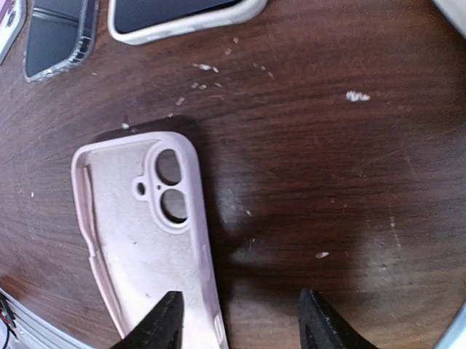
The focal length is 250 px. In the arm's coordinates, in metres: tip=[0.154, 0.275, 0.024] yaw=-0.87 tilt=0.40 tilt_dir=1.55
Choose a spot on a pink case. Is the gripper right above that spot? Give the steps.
Pink case: pixel (146, 256)
Where the gripper would land: (250, 284)
Offset right in the image ≈ -0.056 m
Offset up in the image ≈ 0.007 m
Image right, in the arm's axes = (cos(yaw), sin(yaw)) = (cos(-0.87), sin(-0.87)) = (0.645, -0.764)
Image up, in the arm's axes = (-sin(yaw), cos(yaw)) = (0.764, 0.645)
Move = offset right · image right + offset up · image up = -0.056 · (0.645, -0.764) + 0.007 · (0.764, 0.645) = (-0.031, 0.047) m
New position = tip + move = (0.154, 0.275) + (-0.031, 0.047) = (0.123, 0.322) m
Length of the move = √((-0.031)² + 0.047²) = 0.056 m
Lined up (within 0.02 m)? 0.056 ≥ 0.02, so no
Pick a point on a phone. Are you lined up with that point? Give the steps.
Phone: pixel (140, 22)
Where the gripper would land: (250, 284)
Offset right in the image ≈ -0.044 m
Offset up in the image ≈ 0.121 m
Image right, in the arm's axes = (cos(yaw), sin(yaw)) = (cos(-0.87), sin(-0.87)) = (0.645, -0.764)
Image up, in the arm's axes = (-sin(yaw), cos(yaw)) = (0.764, 0.645)
Move = offset right · image right + offset up · image up = -0.044 · (0.645, -0.764) + 0.121 · (0.764, 0.645) = (0.064, 0.112) m
New position = tip + move = (0.154, 0.275) + (0.064, 0.112) = (0.218, 0.387) m
Length of the move = √(0.064² + 0.112²) = 0.129 m
Lined up (within 0.02 m)? 0.129 ≥ 0.02, so no
